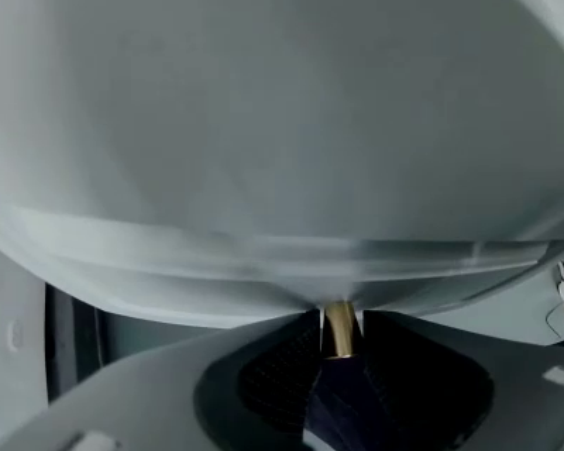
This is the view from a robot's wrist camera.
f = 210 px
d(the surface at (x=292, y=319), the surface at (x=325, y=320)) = 1 inch.
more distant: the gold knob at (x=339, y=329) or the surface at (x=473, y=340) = The gold knob at (x=339, y=329).
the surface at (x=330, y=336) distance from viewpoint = 4 inches.
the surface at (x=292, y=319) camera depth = 3 inches.
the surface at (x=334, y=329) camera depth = 4 inches.
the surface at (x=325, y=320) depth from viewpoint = 4 inches.
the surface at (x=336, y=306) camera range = 4 inches.
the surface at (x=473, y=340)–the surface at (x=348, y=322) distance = 2 inches.
